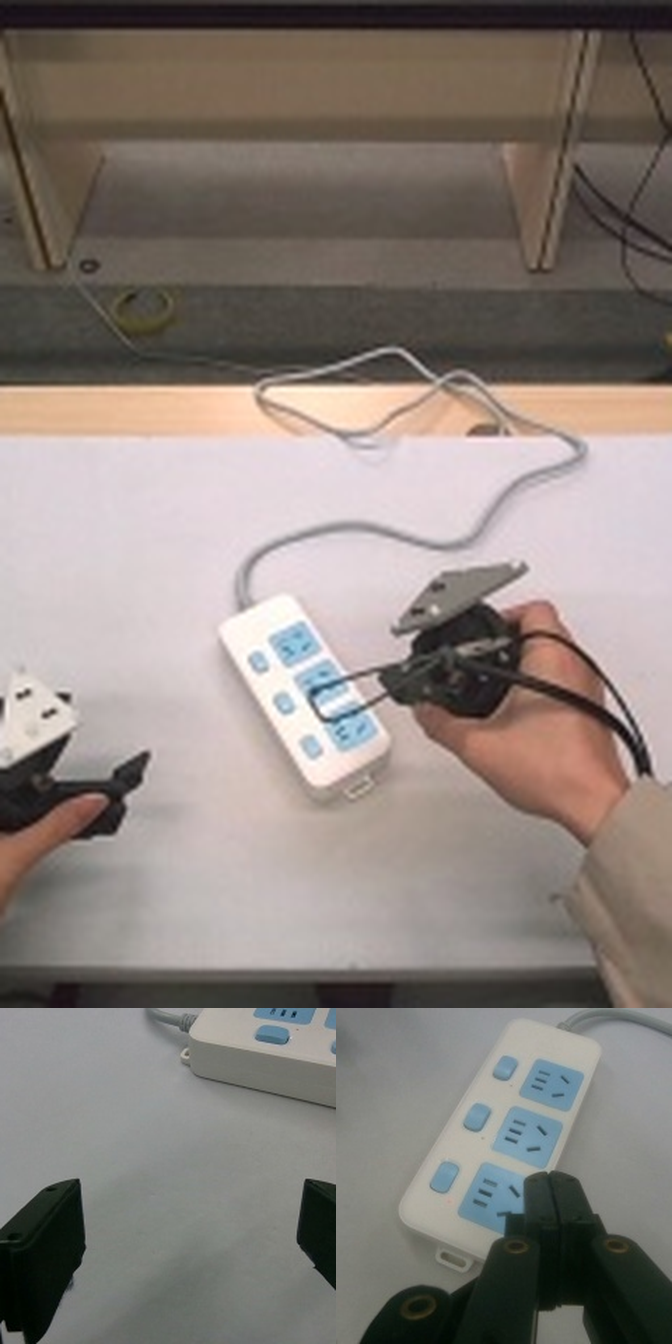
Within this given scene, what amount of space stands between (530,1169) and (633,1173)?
0.08m

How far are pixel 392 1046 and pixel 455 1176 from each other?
5.66 inches

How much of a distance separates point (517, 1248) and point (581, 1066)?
0.16 m

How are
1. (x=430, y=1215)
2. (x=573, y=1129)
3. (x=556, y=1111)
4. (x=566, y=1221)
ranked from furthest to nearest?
(x=573, y=1129)
(x=556, y=1111)
(x=430, y=1215)
(x=566, y=1221)

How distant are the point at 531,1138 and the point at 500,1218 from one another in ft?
0.17

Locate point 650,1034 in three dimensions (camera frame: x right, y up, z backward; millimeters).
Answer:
(123, 120, -248)

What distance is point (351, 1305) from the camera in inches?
6.85

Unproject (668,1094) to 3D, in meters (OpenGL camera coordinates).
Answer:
(0.126, 0.063, -0.224)

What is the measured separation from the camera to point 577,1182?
0.11 m

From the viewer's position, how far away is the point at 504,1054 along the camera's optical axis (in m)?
0.20

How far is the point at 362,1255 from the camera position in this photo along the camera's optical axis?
0.18 m

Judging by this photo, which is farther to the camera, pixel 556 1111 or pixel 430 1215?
pixel 556 1111

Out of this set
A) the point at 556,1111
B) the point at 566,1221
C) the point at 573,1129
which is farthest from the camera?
the point at 573,1129

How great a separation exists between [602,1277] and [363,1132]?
20.2 cm

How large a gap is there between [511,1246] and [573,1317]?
0.12 m

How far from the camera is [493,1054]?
8.10 inches

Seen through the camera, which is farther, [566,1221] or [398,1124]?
[398,1124]

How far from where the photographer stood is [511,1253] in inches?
2.71

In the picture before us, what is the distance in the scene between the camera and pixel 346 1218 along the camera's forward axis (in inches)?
7.61

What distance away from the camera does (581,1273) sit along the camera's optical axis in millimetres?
78

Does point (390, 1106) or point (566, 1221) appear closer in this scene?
point (566, 1221)

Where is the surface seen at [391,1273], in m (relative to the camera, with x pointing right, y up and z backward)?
(-0.065, -0.056, -0.180)

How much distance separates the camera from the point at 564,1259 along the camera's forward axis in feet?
0.26
